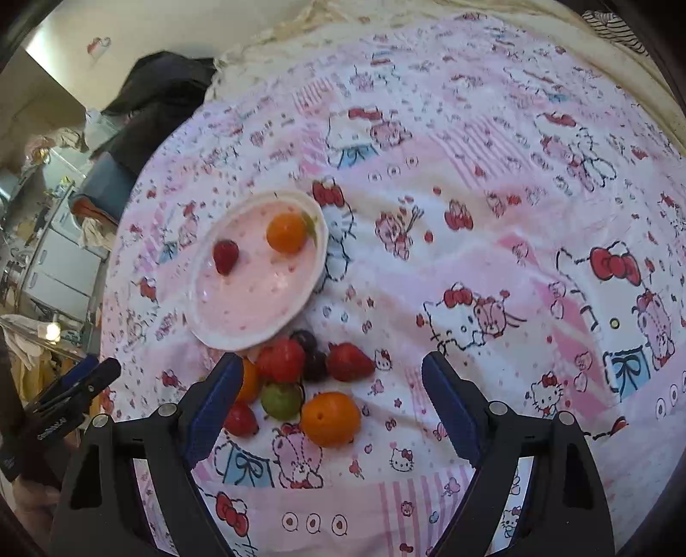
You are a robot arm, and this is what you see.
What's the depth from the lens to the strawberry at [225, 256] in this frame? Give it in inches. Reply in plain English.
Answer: The range from the camera to the strawberry at [225, 256] is 11.8 inches.
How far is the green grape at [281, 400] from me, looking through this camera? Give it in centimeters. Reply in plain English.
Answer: Seen from the camera, the green grape at [281, 400] lies at a depth of 19.6 centimeters.
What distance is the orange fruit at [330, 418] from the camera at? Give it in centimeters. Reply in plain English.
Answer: The orange fruit at [330, 418] has a depth from the camera of 16.3 centimeters.
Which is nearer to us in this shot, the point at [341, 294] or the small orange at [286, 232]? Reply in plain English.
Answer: In the comparison between the point at [341, 294] and the small orange at [286, 232], the closer to the camera is the point at [341, 294].
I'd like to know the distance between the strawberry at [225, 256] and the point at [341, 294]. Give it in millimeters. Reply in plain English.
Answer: Going straight from the strawberry at [225, 256] to the point at [341, 294] covers 160 millimeters.
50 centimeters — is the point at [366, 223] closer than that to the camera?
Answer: yes
